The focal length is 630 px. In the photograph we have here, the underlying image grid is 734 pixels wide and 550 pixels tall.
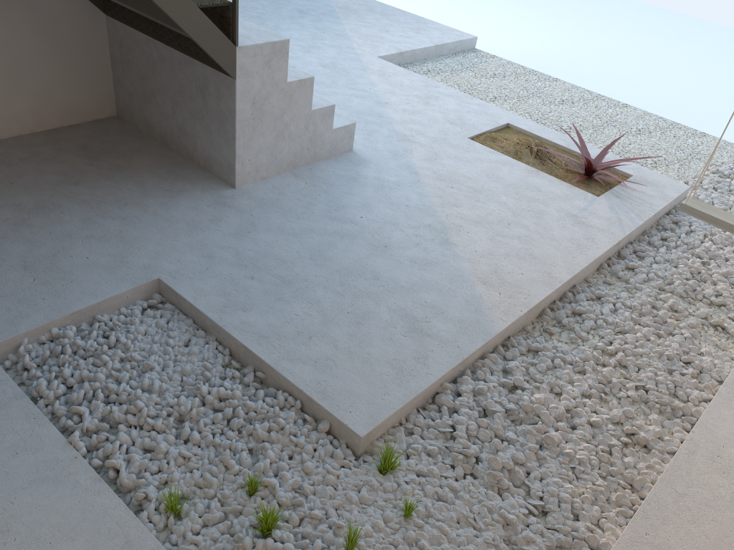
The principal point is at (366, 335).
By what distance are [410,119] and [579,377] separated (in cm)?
259

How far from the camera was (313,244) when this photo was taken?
3.10 metres

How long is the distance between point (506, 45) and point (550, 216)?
6917mm

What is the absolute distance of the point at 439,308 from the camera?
9.30 ft

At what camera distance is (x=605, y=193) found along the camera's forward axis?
4.03 meters

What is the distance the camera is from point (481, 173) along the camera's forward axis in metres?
4.00

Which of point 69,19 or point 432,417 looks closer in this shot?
point 432,417

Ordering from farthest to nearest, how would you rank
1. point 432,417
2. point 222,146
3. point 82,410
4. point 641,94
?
point 641,94 > point 222,146 > point 432,417 > point 82,410

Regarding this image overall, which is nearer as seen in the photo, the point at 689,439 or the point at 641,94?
the point at 689,439

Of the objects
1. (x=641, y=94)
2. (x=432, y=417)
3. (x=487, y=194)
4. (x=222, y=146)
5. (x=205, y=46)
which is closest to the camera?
(x=432, y=417)

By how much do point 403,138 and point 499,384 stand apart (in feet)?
7.43

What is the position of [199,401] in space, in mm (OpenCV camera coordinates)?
(-613, 244, 2318)

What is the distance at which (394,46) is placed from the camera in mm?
5918

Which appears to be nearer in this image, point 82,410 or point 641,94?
point 82,410

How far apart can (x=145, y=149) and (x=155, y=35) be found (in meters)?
0.62

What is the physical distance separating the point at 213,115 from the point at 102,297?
1244mm

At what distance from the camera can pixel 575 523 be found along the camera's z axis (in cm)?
214

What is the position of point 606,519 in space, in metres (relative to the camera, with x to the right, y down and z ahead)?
(0.83, 0.64, 2.18)

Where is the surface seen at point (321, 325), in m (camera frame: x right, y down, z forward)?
(-0.19, -0.04, 2.63)

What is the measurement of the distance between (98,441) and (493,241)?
218 cm

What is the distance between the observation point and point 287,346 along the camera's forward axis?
2500 mm

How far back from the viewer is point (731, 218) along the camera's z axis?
10.5 ft

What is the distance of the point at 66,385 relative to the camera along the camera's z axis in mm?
2308
